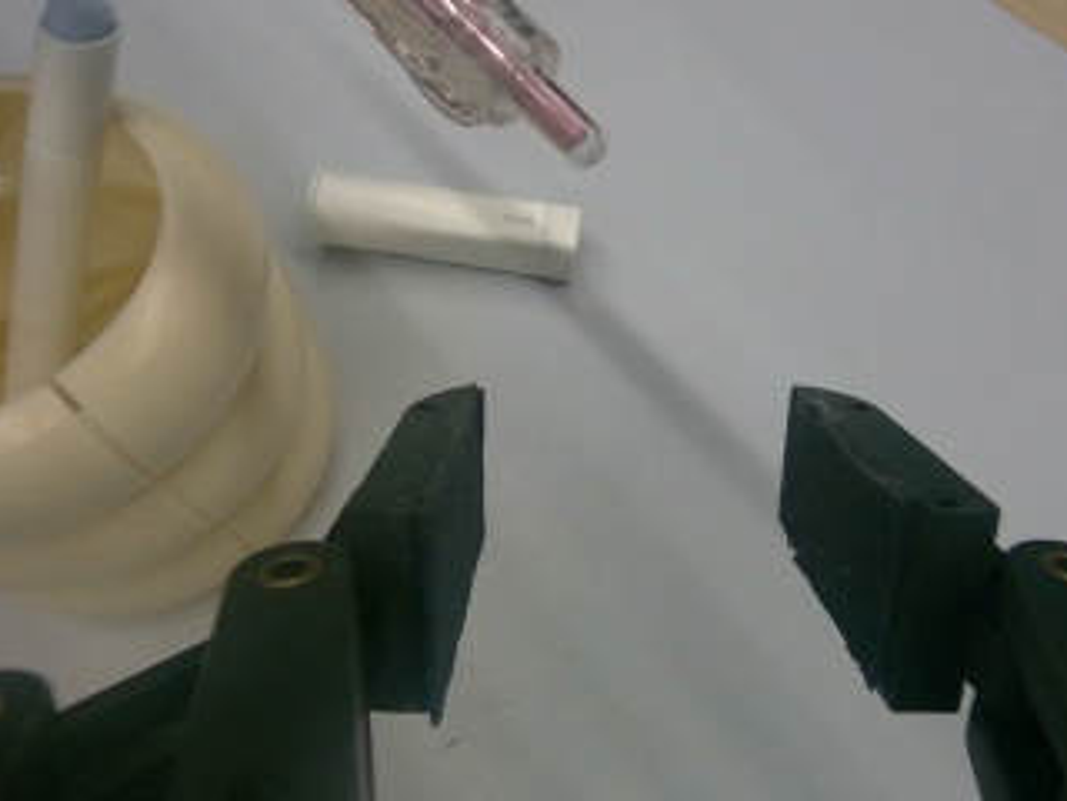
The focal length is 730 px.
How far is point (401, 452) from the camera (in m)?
0.086
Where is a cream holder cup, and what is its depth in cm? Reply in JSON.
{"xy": [81, 495], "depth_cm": 12.6}
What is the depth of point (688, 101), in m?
0.293
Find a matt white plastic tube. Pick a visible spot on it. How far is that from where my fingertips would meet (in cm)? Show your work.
Where the fingertips would meet: pixel (626, 441), depth ≈ 11.2 cm
Matt white plastic tube: pixel (435, 225), depth ≈ 23.6 cm
Forward = object depth − fingertip depth = 23.6 − 11.2 = 12.4 cm
Right of the fingertips ≈ -5.2 cm
Down from the fingertips ≈ -6.3 cm
Total distance = √(forward² + right² + down²) = √(12.4² + (-5.2)² + (-6.3)²) = 14.8 cm
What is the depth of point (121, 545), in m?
0.147
